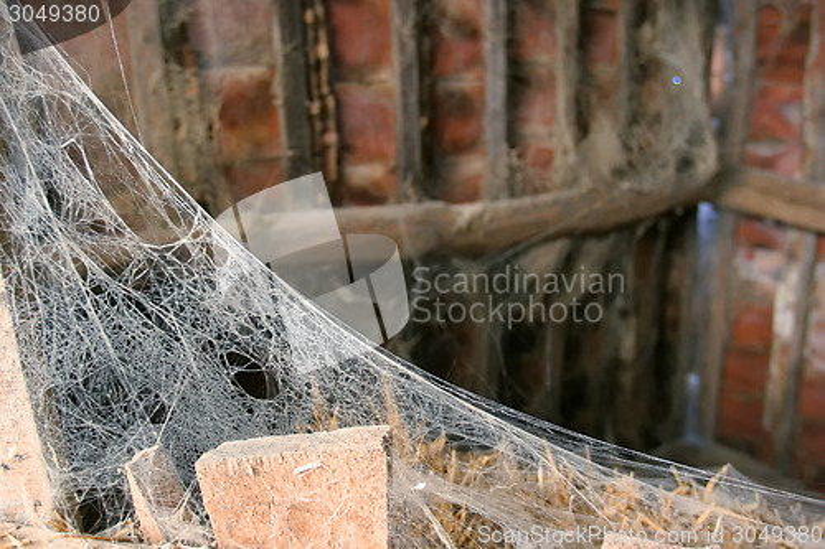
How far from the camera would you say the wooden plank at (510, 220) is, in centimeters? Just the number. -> 414.4
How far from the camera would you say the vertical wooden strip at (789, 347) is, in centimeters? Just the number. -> 456.6
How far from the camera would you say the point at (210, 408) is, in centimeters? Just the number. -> 305.9
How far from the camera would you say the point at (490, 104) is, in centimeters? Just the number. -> 397.1
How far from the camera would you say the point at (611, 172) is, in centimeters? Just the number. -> 436.2
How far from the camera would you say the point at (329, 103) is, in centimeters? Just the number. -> 367.2
